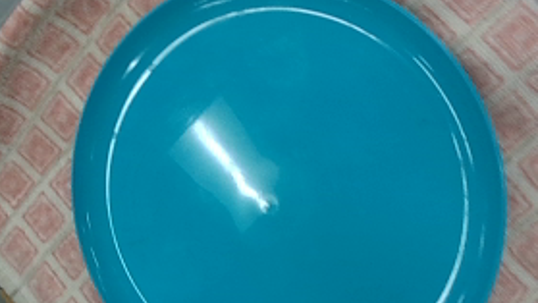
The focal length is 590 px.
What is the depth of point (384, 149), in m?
0.23
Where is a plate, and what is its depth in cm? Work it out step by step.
Pixel: (290, 190)
Edges: (74, 206), (504, 206)
Span in the image = 504 - 74 = 430 px
Actual span: about 17.6 cm
Depth = focal length * actual span / span in the image = 590 * 17.6 / 430 = 24.1 cm
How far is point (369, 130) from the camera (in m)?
0.23
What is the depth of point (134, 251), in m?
0.26
